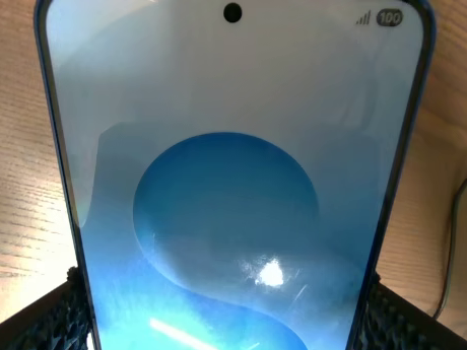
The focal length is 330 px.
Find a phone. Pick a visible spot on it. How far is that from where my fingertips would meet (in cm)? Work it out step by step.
Where the fingertips would meet: at (222, 299), depth ≈ 9.5 cm
Phone: at (234, 106), depth ≈ 7.0 cm
Forward = object depth - fingertip depth = 7.0 - 9.5 = -2.5 cm
Right of the fingertips ≈ 0.3 cm
Down from the fingertips ≈ -5.0 cm
Distance = √(forward² + right² + down²) = √((-2.5)² + 0.3² + (-5.0)²) = 5.6 cm
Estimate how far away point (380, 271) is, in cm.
32.4
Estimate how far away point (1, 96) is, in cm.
19.6
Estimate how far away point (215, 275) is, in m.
0.09
